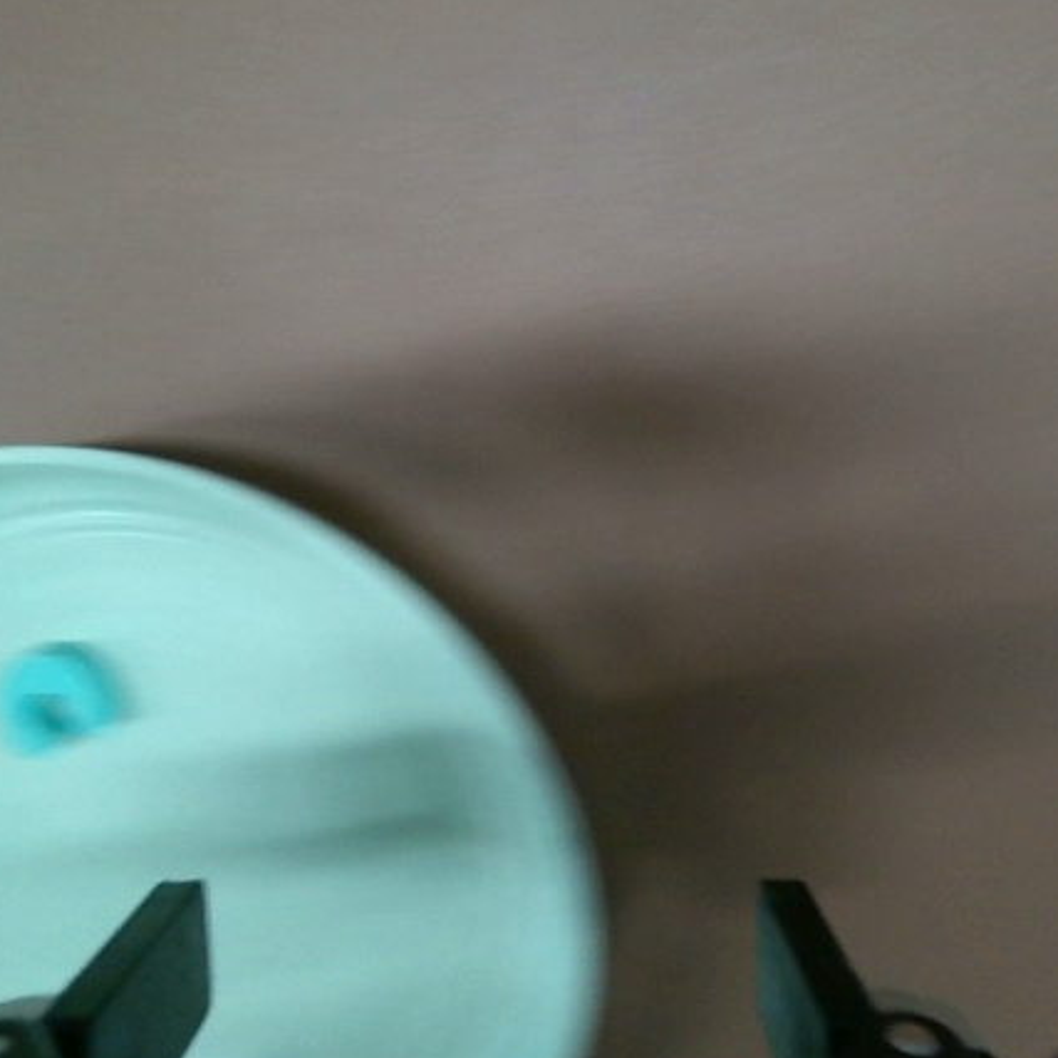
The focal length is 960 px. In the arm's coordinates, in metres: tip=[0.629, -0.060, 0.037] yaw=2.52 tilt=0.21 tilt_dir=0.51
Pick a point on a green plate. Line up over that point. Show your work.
Green plate: at (55, 680)
Where the gripper would land: (504, 821)
Gap right in the picture ≈ -0.095 m
Gap up in the picture ≈ 0.024 m
Picture right, in the arm's axes = (cos(yaw), sin(yaw)) = (cos(2.52), sin(2.52)) = (-0.813, 0.582)
Picture up, in the arm's axes = (-sin(yaw), cos(yaw)) = (-0.582, -0.813)
Move = gap right * picture right + gap up * picture up = -0.095 * (-0.813, 0.582) + 0.024 * (-0.582, -0.813) = (0.063, -0.075) m
New position = tip + move = (0.629, -0.060) + (0.063, -0.075) = (0.692, -0.135) m
Length of the move = sqrt(0.063^2 + (-0.075)^2) = 0.098 m
Already lined up (within 0.02 m)? 0.098 >= 0.02, so no
